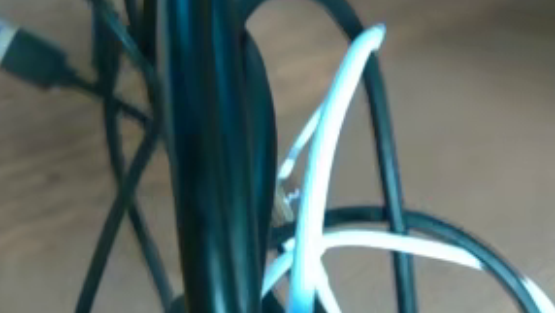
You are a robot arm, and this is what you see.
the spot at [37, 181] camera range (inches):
14
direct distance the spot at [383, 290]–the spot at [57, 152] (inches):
8
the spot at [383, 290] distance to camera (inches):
14
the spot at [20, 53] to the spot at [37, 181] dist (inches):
3
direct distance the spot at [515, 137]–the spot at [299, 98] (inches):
6
